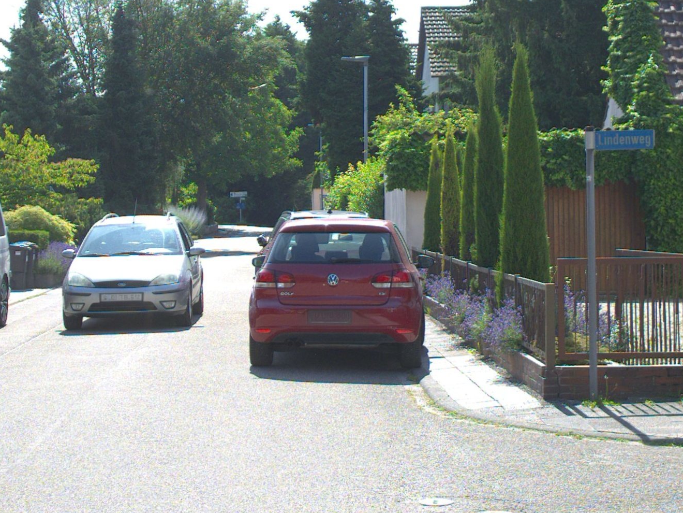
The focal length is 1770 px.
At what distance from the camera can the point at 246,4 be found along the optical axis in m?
67.5

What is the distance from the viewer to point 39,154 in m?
48.6

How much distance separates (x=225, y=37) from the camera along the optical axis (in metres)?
67.7

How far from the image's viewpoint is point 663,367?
15.6m

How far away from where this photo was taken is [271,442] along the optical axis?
1211 cm

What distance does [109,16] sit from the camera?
65436mm

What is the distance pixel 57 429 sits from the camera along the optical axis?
498 inches

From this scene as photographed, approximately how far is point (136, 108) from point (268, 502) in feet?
177

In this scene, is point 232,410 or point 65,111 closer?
point 232,410

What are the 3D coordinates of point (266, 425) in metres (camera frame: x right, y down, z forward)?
(-0.56, 1.23, 13.04)

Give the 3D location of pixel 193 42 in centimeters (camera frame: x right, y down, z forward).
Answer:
(-548, -786, 6530)

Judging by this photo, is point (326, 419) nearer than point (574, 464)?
No

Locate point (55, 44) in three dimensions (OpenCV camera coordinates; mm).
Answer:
(-9654, -7095, 59545)

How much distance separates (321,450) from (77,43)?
51.8 meters

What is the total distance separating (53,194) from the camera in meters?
48.7

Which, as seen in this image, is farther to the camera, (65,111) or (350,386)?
(65,111)

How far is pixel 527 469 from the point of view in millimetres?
10862

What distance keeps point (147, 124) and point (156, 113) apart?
22.2 inches

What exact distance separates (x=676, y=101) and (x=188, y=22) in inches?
1506

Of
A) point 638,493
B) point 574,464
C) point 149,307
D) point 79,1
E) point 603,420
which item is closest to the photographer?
point 638,493

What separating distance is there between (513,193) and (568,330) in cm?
498

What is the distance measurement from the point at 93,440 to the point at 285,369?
5754 millimetres

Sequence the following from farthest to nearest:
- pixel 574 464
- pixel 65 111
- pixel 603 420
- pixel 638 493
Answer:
pixel 65 111 → pixel 603 420 → pixel 574 464 → pixel 638 493
